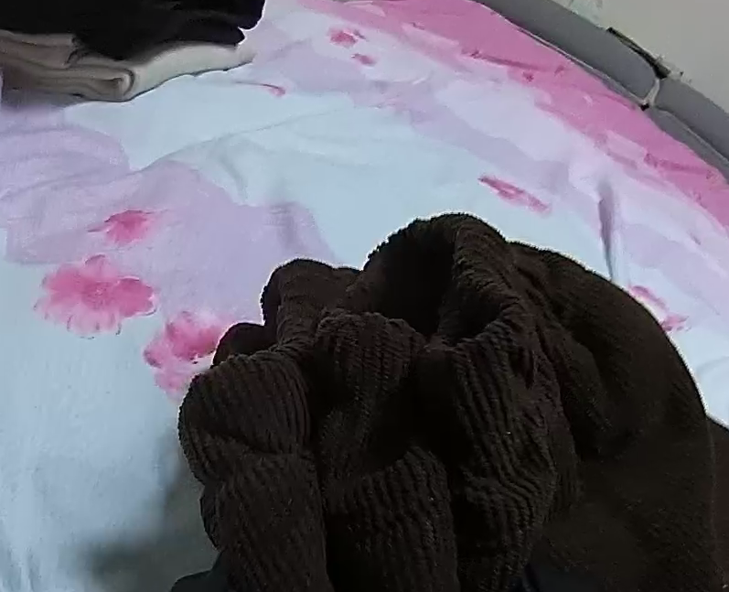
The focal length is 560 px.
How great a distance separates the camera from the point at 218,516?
9.0 cm

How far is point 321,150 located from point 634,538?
13.36 inches

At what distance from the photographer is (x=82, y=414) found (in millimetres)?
148

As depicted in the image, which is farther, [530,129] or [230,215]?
[530,129]

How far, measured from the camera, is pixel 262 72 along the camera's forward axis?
52.6cm

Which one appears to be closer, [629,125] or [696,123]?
[629,125]

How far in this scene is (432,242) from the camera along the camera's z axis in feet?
0.42

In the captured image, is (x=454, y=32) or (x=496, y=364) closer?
(x=496, y=364)

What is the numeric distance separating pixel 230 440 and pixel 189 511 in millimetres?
62

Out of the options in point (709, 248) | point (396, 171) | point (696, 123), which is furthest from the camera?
point (696, 123)

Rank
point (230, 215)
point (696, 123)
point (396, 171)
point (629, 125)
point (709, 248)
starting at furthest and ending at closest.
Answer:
point (696, 123)
point (629, 125)
point (709, 248)
point (396, 171)
point (230, 215)

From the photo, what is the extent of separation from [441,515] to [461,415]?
17mm

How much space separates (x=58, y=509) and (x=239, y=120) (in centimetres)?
32.6

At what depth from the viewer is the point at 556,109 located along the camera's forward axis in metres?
1.13

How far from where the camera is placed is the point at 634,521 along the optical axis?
0.364 feet

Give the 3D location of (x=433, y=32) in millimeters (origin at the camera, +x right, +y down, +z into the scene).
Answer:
(170, -688, 1340)

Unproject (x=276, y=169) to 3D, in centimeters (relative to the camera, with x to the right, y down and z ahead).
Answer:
(-5.4, -8.0, 34.3)

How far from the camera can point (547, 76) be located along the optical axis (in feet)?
4.61

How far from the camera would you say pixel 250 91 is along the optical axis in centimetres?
45.2

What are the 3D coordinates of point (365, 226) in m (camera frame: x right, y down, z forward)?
(0.000, -0.041, 0.329)

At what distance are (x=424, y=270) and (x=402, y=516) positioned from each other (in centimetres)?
6.0

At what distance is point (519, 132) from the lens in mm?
669

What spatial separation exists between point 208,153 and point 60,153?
0.09 meters
